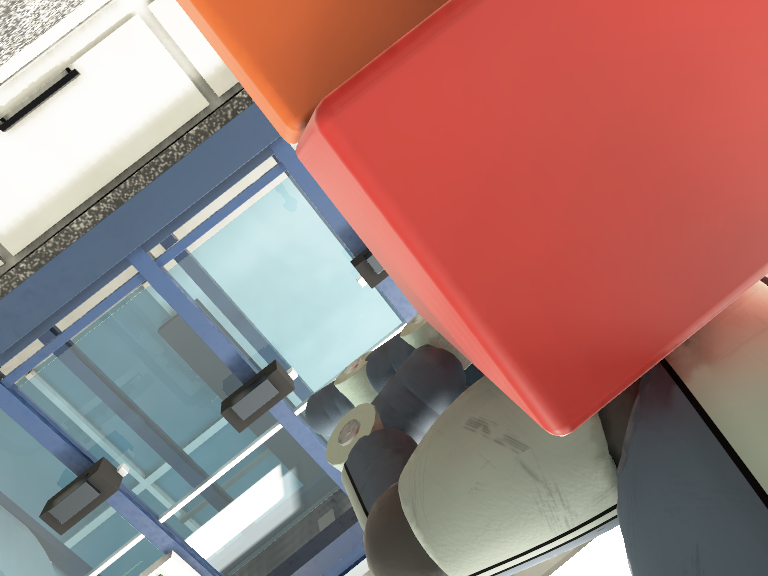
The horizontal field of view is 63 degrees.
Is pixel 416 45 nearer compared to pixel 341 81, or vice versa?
pixel 416 45

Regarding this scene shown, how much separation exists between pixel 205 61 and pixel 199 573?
5.554 feet

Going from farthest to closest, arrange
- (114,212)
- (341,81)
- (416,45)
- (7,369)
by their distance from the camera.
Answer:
(7,369) → (114,212) → (341,81) → (416,45)

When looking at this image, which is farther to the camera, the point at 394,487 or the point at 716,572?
the point at 394,487

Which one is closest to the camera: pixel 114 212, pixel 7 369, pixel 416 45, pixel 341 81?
pixel 416 45

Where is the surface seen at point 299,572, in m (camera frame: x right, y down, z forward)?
(-0.298, 1.003, 2.190)

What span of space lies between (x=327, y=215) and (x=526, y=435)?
1896 mm

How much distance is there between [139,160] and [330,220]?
0.63 meters

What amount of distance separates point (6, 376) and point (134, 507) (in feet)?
1.89

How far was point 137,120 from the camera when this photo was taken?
1.90 m

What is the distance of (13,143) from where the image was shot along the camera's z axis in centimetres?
184.5

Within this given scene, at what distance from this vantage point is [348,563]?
224.8 centimetres

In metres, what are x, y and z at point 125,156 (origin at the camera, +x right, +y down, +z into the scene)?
(-0.798, -0.406, 1.919)

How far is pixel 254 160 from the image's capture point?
1865 millimetres

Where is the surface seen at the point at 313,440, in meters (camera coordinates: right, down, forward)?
(-0.240, 0.518, 2.112)

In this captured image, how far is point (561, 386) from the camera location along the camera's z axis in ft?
0.20

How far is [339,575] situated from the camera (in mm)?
2249

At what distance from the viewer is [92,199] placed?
1945mm

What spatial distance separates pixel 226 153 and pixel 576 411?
1.87 metres

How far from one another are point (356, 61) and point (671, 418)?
0.187 ft

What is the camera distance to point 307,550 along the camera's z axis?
7.351ft

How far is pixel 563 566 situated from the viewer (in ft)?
8.92
